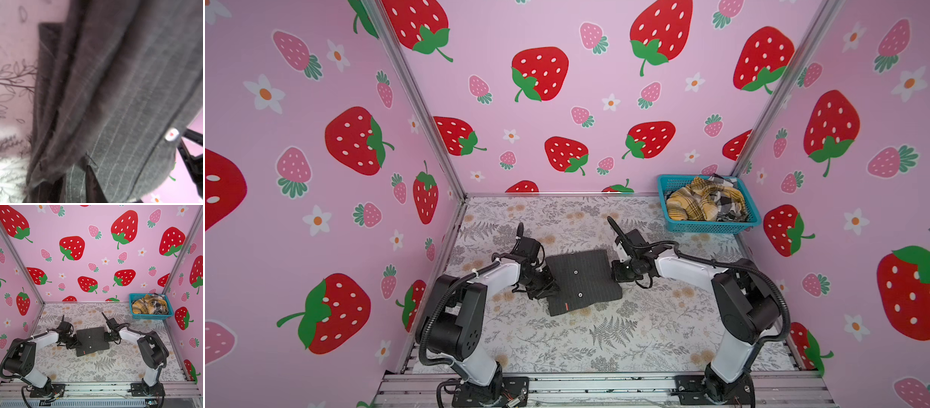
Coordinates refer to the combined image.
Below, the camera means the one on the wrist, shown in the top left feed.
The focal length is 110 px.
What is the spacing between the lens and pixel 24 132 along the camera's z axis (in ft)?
0.225

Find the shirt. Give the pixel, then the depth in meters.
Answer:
(138,98), 0.078 meters

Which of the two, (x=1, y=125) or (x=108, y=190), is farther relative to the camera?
(x=108, y=190)

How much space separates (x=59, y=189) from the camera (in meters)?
0.062

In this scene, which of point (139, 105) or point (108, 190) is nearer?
point (139, 105)

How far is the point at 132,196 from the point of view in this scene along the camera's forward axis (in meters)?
0.142

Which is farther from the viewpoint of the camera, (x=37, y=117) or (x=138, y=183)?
(x=138, y=183)

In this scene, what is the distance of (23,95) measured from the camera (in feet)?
0.192

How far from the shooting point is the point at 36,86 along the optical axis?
61 millimetres

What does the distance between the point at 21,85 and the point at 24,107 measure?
0.014m

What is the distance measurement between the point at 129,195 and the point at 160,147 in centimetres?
6.8

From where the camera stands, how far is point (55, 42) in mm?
58

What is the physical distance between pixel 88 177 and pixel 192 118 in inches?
3.72

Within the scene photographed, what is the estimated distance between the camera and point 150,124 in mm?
95

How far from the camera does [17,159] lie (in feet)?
0.241

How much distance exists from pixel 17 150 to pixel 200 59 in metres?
0.127

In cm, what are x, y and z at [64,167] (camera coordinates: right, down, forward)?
(-2.6, 4.3, 7.4)

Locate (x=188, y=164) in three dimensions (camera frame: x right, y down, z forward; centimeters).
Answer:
(12.2, 8.6, 19.2)
